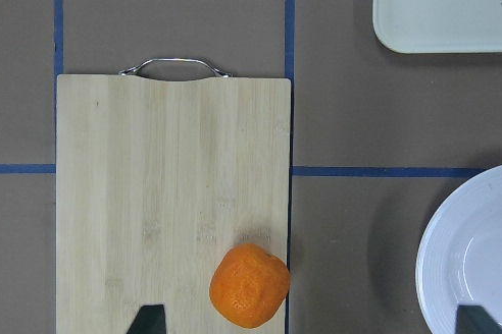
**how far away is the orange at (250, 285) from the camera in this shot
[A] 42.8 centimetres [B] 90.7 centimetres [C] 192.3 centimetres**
A

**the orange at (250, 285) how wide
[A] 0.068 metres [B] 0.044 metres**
A

